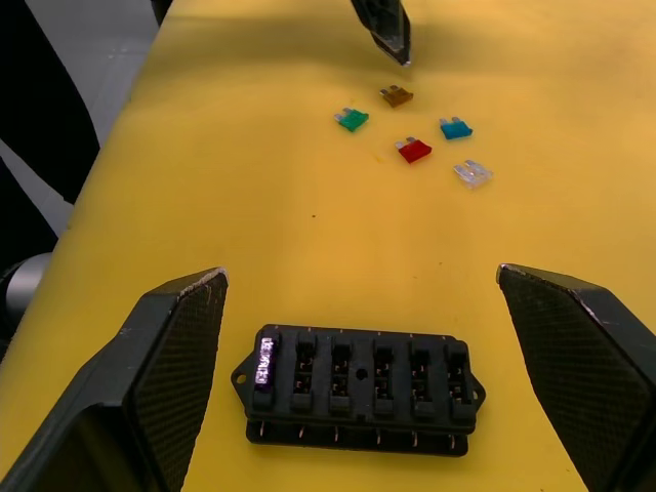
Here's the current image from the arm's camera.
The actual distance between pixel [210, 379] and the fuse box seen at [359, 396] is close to 3 inches.
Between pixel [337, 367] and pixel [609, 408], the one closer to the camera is pixel [609, 408].
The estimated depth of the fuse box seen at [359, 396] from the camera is 6 inches.
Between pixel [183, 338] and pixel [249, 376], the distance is 4 inches.
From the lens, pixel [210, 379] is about 4 inches away.
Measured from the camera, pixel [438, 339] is 7 inches away.
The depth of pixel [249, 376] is 7 inches.
